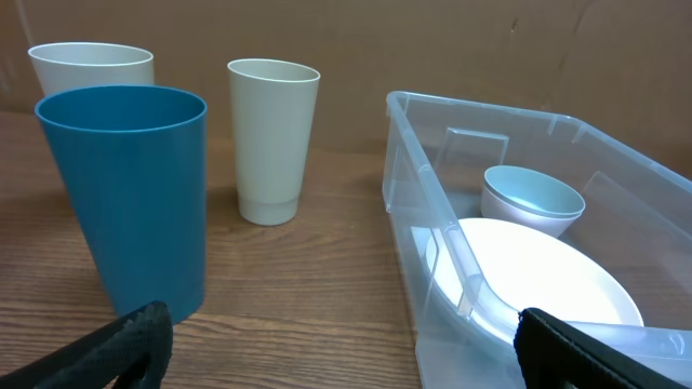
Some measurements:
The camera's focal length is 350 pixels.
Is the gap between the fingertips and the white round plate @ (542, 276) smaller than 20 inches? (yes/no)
Yes
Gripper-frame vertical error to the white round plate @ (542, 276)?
6.1 inches down
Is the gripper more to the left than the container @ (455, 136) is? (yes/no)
Yes
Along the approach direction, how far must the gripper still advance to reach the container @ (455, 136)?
Roughly 15.9 inches
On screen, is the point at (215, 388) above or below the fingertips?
Below
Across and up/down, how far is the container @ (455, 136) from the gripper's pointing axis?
5.9 inches right / 2.7 inches down
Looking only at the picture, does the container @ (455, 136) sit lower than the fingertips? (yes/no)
No
